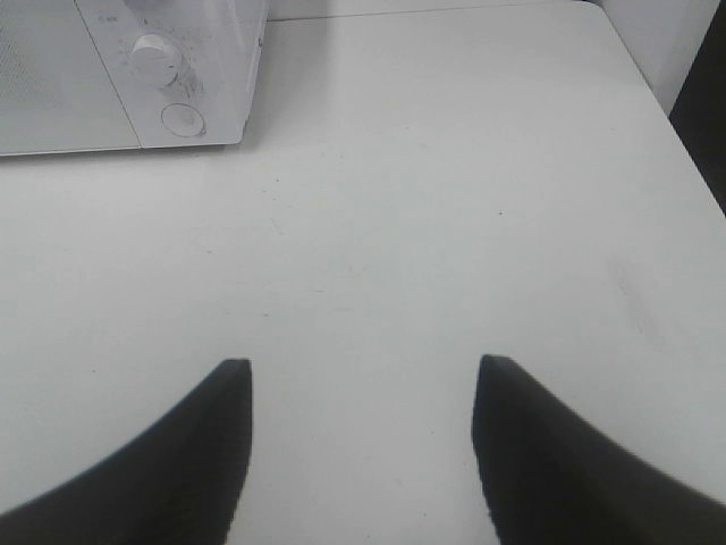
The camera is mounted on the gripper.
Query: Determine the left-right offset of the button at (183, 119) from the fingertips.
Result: 14.9 centimeters left
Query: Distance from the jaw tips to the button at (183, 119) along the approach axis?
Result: 41.0 centimeters
